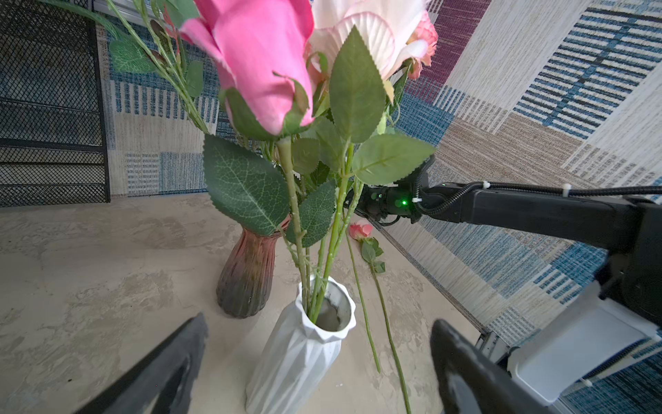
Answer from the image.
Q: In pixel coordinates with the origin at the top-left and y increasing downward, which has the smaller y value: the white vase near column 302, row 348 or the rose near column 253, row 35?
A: The rose
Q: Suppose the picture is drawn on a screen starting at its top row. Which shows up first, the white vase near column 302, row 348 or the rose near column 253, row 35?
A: The rose
